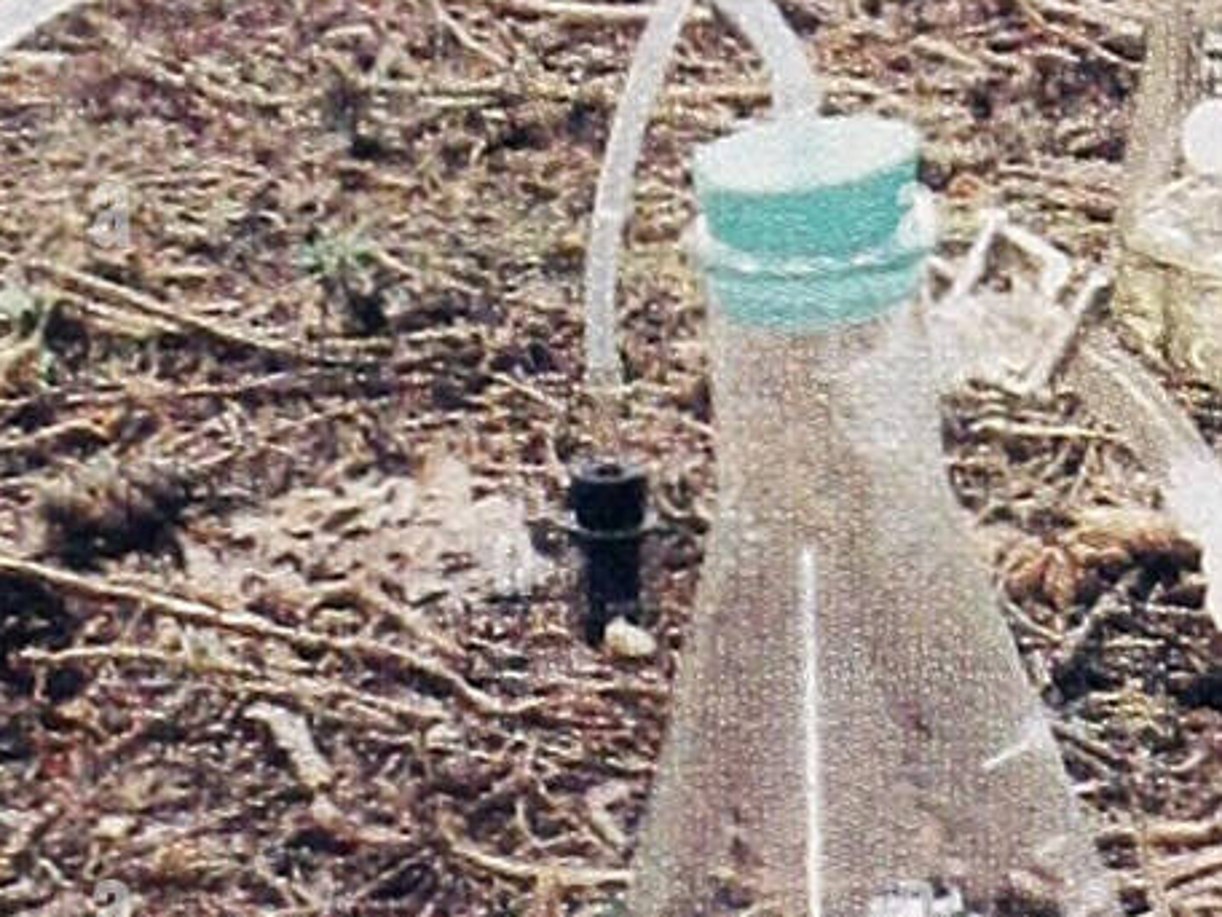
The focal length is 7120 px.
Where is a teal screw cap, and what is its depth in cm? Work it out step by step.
Location: (810, 218)
Opposite edges: (700, 239), (928, 199)
Size in the image = √((928 - 700)² + (239 - 199)²) = 231 px
True size ≈ 5.3 cm
Depth = focal length × true size / size in the image = 7120 × 5.3 / 231 = 163.4 cm
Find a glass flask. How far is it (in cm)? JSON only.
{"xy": [866, 760], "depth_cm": 170.5}
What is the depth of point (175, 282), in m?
1.915
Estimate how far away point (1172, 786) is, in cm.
178.0
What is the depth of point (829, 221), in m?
1.627
